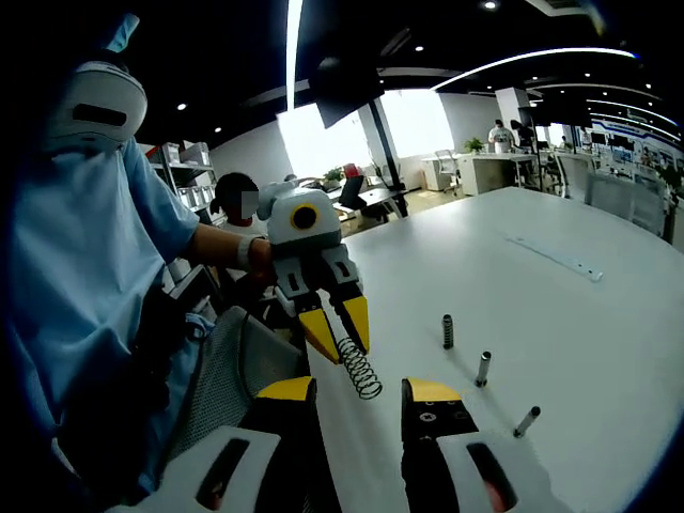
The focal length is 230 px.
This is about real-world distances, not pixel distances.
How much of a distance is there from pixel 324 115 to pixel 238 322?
4.144ft

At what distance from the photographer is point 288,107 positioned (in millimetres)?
3457

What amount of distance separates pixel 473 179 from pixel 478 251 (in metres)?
3.461

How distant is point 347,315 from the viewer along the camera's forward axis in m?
0.182

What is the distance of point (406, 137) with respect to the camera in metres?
4.160

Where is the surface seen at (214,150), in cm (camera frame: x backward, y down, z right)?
(-360.0, -260.1, -291.3)

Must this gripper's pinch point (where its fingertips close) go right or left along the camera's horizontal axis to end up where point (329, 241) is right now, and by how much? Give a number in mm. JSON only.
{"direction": "left", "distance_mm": 28}

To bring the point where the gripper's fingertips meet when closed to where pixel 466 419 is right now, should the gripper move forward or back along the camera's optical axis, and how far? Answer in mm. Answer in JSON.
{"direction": "back", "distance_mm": 61}

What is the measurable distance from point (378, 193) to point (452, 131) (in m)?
4.692

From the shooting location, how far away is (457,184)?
13.103 ft

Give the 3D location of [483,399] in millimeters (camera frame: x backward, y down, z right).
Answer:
(-213, 154, 160)

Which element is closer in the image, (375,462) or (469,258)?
(375,462)

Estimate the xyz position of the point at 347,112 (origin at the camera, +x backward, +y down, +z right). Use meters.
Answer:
(-0.892, -0.774, -0.024)

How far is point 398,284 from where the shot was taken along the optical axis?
1.622ft

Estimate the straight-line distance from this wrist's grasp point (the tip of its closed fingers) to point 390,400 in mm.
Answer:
176

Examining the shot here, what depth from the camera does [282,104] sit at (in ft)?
11.289

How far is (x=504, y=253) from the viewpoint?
46.3 cm

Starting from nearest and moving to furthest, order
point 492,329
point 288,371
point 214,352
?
point 214,352 < point 492,329 < point 288,371

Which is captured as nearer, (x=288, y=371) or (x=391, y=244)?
(x=288, y=371)

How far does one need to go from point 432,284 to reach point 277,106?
15.775ft

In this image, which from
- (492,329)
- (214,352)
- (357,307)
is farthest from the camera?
(492,329)

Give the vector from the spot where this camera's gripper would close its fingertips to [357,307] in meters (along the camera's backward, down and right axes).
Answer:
(-0.059, -0.034, 0.000)

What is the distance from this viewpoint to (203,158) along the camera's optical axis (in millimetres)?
2217

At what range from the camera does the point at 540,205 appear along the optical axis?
2.140 feet

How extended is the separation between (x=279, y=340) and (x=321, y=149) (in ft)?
14.496

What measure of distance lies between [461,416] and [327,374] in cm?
29.2
